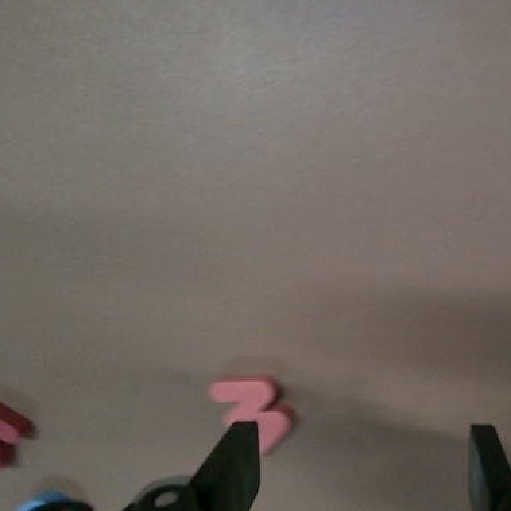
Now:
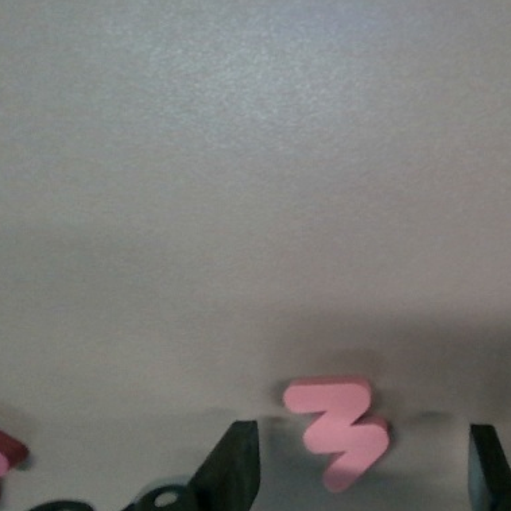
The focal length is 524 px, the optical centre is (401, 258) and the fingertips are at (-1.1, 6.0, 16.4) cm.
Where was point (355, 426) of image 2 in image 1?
[261, 412]
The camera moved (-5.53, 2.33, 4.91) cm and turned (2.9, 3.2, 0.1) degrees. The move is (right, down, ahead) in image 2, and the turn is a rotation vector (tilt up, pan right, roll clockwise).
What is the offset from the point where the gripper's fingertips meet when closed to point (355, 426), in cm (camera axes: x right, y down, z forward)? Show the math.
In image 1: (261, 412)
Lens distortion: small
With the camera's turn undone = (261, 412) rotated by (-2.9, -3.2, -0.1) degrees = (227, 444)
Parallax in x = 227 − 355 = -128 px
Pixels from centre = 227 − 401 = -174 px
Depth = (focal length × move right − pixels from centre × move ahead) ÷ parallax = (524 × (-5.53) − (-174) × 4.91) ÷ (-128) = (-2897.72 − (-854.34)) ÷ (-128) = -2043.38 ÷ (-128) = 16.0 cm
Right of the camera = (x − centre x) × depth ÷ focal length = (355 − 401) × 16.0 ÷ 524 = -1.4 cm
Down from the camera = (y − centre y) × depth ÷ focal length = (426 − 258) × 16.0 ÷ 524 = 5.1 cm
Offset = (right, down, depth) − fingertips = (-1.4, 5.1, 16.0) − (-1.1, 6.0, 16.4) = (-0.3, -0.9, -0.4) cm
Between the fingers? yes
